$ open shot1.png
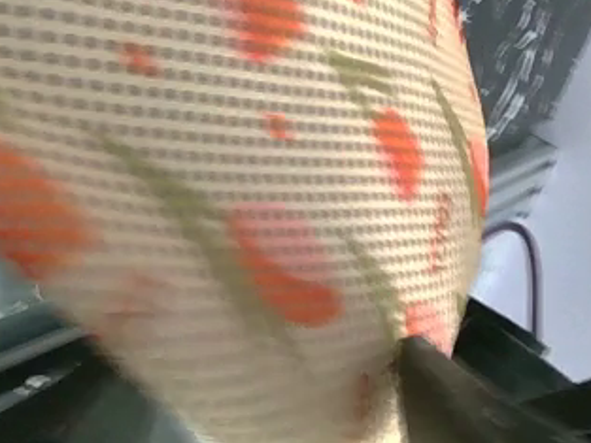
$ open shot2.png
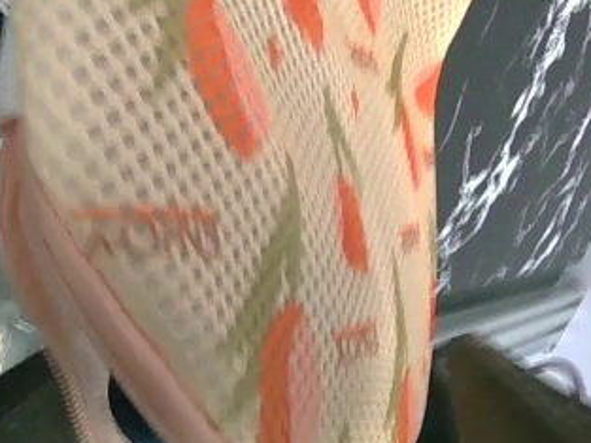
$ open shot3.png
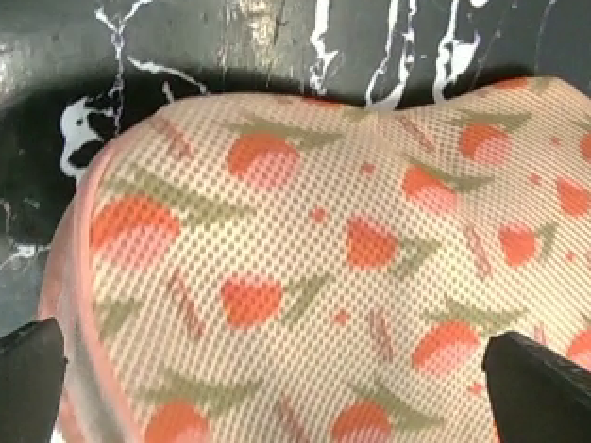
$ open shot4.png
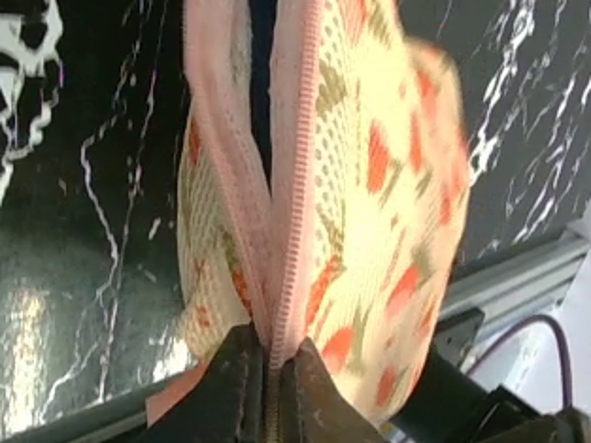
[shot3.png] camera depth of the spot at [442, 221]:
11 in.
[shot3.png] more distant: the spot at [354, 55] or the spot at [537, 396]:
The spot at [354, 55].
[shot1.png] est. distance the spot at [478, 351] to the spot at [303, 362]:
12 in.
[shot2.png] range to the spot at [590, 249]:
30 in.
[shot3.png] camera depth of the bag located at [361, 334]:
10 in.
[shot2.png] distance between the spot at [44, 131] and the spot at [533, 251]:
22 in.
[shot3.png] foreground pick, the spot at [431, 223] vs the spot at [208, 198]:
The spot at [208, 198].
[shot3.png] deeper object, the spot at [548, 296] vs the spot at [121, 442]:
The spot at [548, 296].
